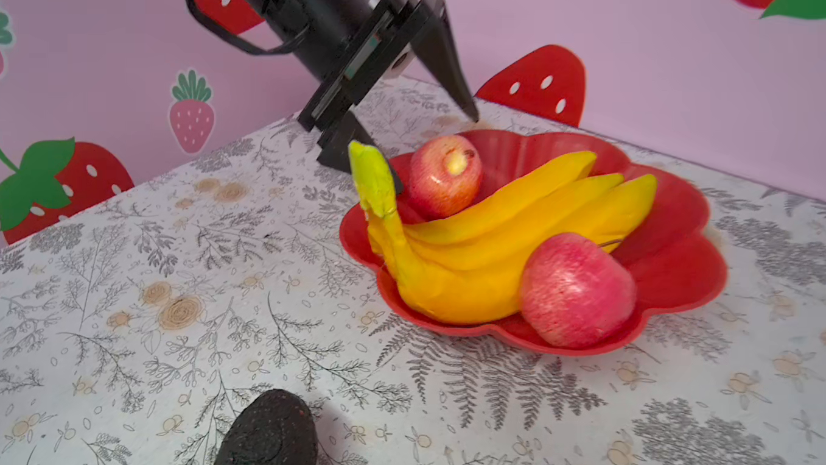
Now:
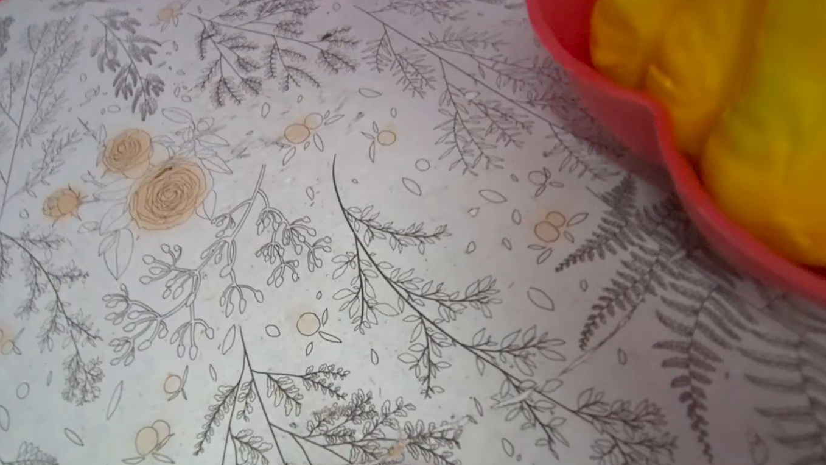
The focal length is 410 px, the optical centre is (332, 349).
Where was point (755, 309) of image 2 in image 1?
[447, 345]
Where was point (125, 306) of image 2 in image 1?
[156, 366]
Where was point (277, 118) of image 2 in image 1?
[240, 274]
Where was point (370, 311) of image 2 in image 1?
[284, 358]
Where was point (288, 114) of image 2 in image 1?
[245, 273]
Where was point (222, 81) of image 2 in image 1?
[210, 257]
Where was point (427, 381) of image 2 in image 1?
[308, 385]
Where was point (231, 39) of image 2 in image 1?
[215, 236]
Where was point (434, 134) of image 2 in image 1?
[318, 280]
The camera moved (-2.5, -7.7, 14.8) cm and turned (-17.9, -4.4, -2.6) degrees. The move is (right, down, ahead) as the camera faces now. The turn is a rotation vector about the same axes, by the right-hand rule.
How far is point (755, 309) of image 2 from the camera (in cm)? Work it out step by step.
Match in image 1: (447, 345)
Lens distortion: small
With the camera's turn undone = (447, 345) rotated by (17.9, 4.4, 2.6) degrees = (492, 217)
Disparity in x = 492 − 755 = -263 px
Pixels from centre = 492 − 332 = 160 px
Depth = (focal length × move right − pixels from centre × move ahead) / disparity = (410 × (-2.5) − 160 × 14.8) / (-263) = (-1025 − 2368) / (-263) = -3393 / (-263) = 12.9 cm
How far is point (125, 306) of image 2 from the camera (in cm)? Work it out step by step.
Match in image 1: (156, 366)
Lens distortion: small
With the camera's turn undone = (156, 366) rotated by (17.9, 4.4, 2.6) degrees = (189, 229)
Disparity in y = 229 − 306 = -77 px
Pixels from centre = 229 − 349 = -120 px
Depth = (focal length × move down − pixels from centre × move ahead) / disparity = (410 × (-7.7) − (-120) × 14.8) / (-77) = (-3157 − (-1776)) / (-77) = -1381 / (-77) = 17.9 cm
